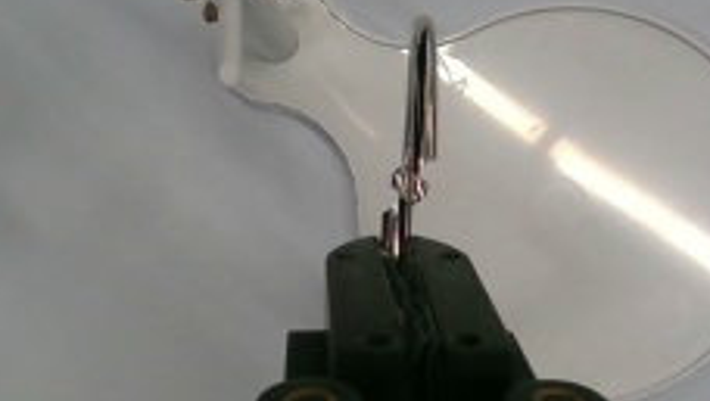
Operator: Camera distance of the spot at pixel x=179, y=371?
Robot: 31.9 centimeters
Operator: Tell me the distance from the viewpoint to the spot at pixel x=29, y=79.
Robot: 35.2 centimeters
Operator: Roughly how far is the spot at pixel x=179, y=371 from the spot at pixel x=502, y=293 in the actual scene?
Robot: 15.7 centimeters
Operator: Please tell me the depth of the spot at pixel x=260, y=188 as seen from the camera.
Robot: 32.2 centimeters
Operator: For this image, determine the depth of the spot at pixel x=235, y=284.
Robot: 31.9 centimeters
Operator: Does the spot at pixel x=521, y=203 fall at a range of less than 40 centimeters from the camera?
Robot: yes
